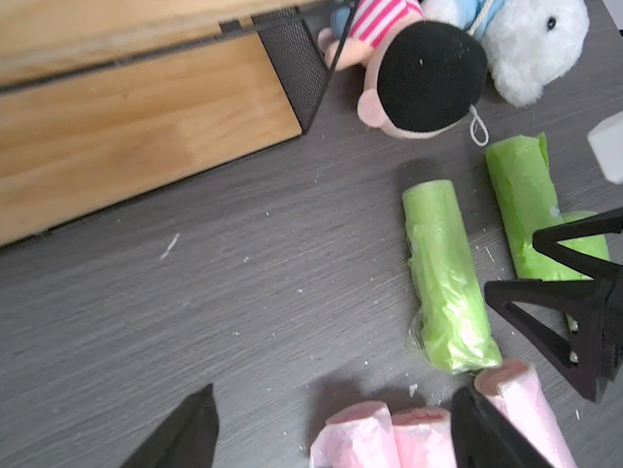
### Taking the lime-green roll at pixel (519,155) as reference, does the pink roll at pixel (354,447) lie to the right or left of it in the picture?
Left

### Which side should the gripper move toward to decrease its distance from the green roll at pixel (460,348)?
Right

### The lime-green roll at pixel (519,155) doesn't move. Which direction in the frame, up or down, does the green roll at pixel (460,348) have to travel to reach it?
Up

### Which direction in the image, down or up, should the green roll at pixel (460,348) be moved toward the pink roll at pixel (354,447)?
Down

